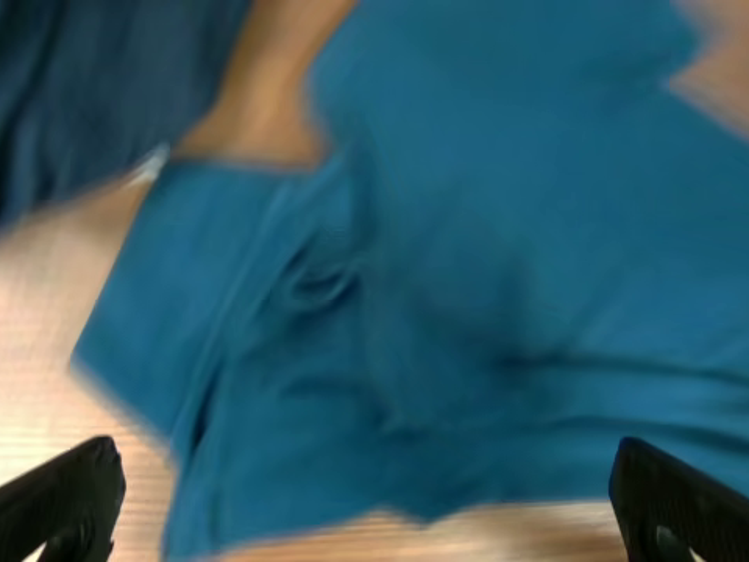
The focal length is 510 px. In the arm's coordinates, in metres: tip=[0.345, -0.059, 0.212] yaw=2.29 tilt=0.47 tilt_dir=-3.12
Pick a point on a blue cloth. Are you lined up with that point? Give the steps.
Blue cloth: at (548, 278)
Going straight down, the gripper lands at: (255, 299)
Offset right in the picture: about 0.213 m
Offset up in the picture: about 0.008 m
Picture right, in the arm's axes = (cos(yaw), sin(yaw)) = (cos(2.29), sin(2.29)) = (-0.659, 0.752)
Picture up, in the arm's axes = (-sin(yaw), cos(yaw)) = (-0.752, -0.659)
Move = offset right * picture right + offset up * picture up = 0.213 * (-0.659, 0.752) + 0.008 * (-0.752, -0.659) = (-0.146, 0.155) m
New position = tip + move = (0.345, -0.059) + (-0.146, 0.155) = (0.199, 0.096) m
Length of the move = sqrt((-0.146)^2 + 0.155^2) = 0.213 m
Lined up (within 0.02 m)? 0.213 >= 0.02, so no
